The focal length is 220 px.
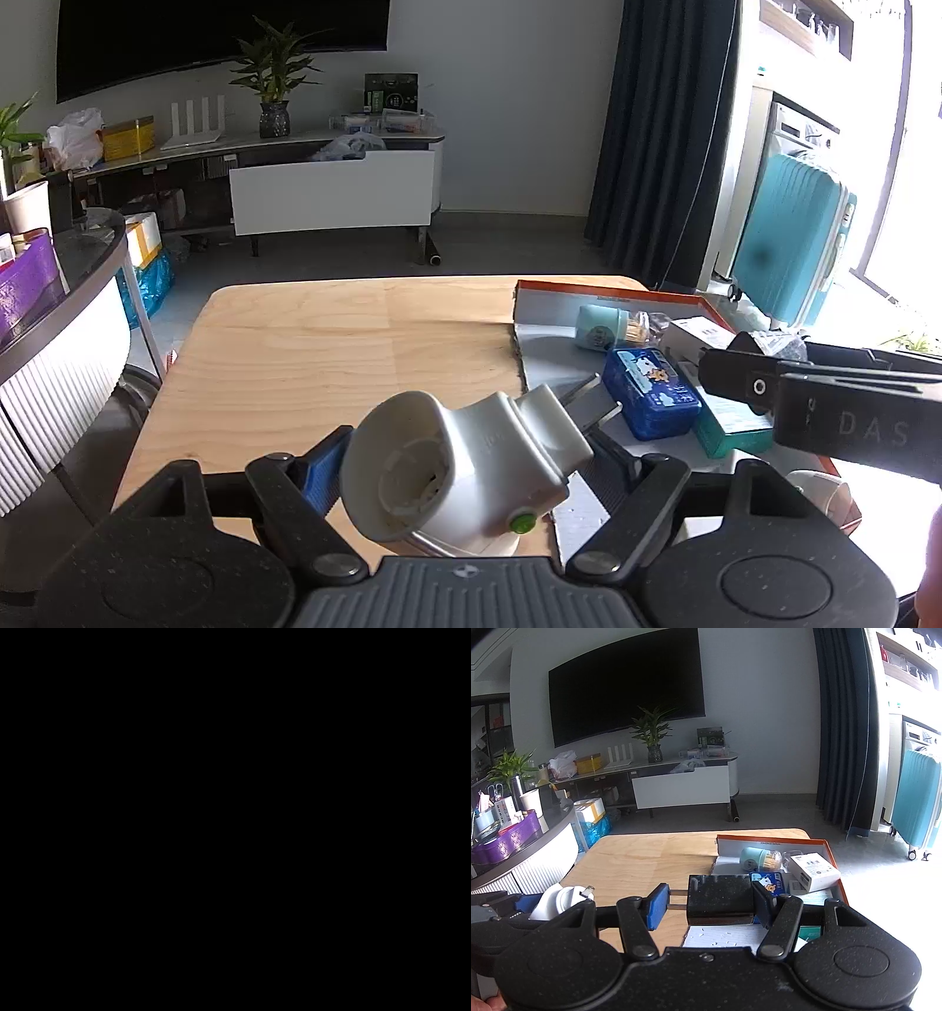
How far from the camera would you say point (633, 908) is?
0.267 feet

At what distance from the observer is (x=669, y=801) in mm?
1410

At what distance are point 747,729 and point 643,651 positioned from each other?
1025mm

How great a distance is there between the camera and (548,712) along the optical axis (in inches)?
55.51

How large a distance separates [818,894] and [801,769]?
156.2 centimetres

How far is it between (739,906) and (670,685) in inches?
64.73

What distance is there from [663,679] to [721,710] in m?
0.496

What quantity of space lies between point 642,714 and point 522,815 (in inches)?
46.09

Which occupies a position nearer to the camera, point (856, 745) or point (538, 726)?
point (856, 745)

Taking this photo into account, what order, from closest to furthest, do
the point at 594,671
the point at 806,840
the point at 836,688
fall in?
the point at 806,840, the point at 836,688, the point at 594,671

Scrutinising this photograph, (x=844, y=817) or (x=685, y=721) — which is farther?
(x=685, y=721)

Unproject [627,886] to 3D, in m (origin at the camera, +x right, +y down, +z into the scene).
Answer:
(-0.155, 0.100, 0.393)

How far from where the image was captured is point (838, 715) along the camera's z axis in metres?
1.058

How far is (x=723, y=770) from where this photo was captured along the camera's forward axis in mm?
1289

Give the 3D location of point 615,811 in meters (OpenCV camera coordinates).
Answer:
(-0.724, -0.178, 1.613)

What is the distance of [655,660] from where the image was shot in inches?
47.18

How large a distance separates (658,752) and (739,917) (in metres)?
1.505

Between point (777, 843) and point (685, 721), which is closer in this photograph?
point (777, 843)

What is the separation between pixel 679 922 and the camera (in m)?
0.302

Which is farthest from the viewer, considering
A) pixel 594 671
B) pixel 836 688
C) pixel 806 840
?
pixel 594 671

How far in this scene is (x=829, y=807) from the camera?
134.5cm

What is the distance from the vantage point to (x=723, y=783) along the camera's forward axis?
1331 mm

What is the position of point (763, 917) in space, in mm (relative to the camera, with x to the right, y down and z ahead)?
(26, 39, 96)
